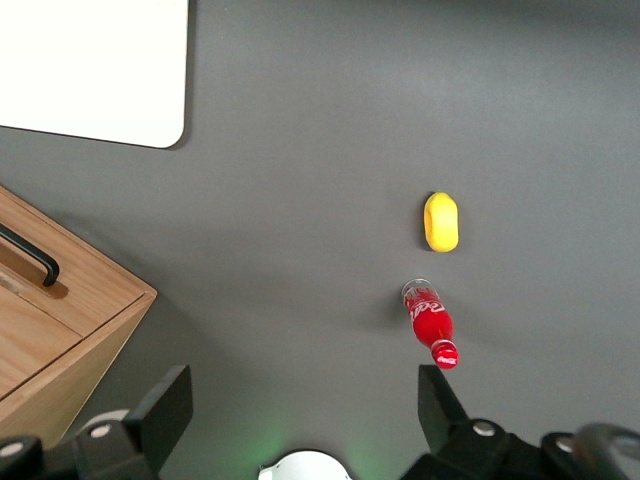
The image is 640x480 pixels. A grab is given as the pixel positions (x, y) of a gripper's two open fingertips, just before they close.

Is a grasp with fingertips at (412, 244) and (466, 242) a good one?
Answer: Yes

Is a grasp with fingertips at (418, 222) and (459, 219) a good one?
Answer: Yes

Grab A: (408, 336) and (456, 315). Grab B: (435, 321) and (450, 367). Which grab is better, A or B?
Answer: B

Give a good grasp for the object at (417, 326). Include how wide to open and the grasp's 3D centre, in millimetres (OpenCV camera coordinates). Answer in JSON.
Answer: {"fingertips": [[414, 349], [462, 329]], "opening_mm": 61, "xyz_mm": [135, 117, 456]}

